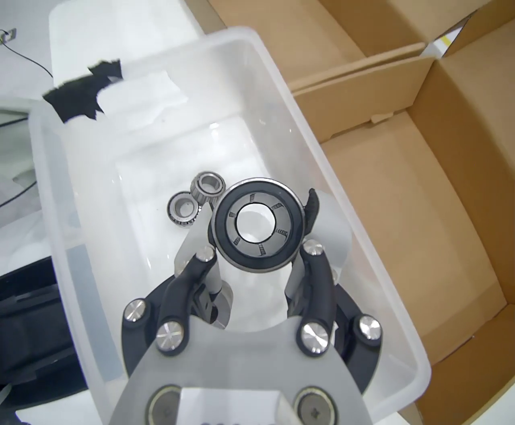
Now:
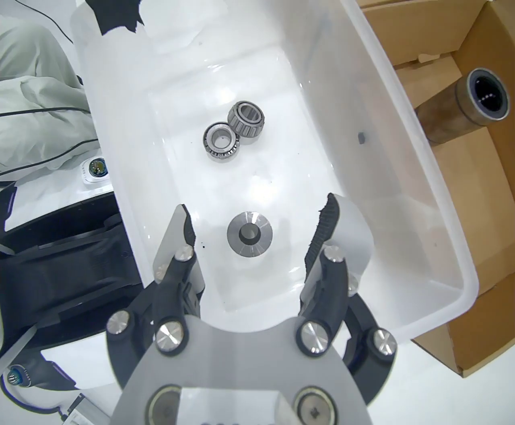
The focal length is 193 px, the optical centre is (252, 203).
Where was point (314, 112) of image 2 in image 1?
[275, 176]
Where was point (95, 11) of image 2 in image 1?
[54, 105]
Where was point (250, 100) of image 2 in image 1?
[212, 169]
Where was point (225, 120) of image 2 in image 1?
[188, 189]
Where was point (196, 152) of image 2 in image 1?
[162, 219]
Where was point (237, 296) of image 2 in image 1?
hidden
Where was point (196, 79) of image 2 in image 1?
[163, 148]
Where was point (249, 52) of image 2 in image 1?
[212, 123]
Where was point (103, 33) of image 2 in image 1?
[64, 121]
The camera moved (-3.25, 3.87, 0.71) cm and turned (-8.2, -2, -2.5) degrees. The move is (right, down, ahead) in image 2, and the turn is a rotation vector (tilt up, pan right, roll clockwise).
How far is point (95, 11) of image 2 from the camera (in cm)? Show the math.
Same point in image 1: (54, 105)
Lens distortion: too large to triangulate
Estimated depth ≈ 12.7 cm
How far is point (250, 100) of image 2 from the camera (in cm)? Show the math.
Same point in image 1: (212, 169)
Lens distortion: small
Corrected for the turn = (212, 169) rotated by (8.2, 2, 2.5) degrees = (220, 138)
Disparity in y = 138 - 100 = 38 px
Pixels from centre = 138 - 203 = -65 px
Depth = (focal length * move down - pixels from centre * move ahead) / disparity = (193 * 3.87 - (-65) * 0.71) / 38 = (746.91 - (-46.15)) / 38 = 793.06 / 38 = 20.9 cm
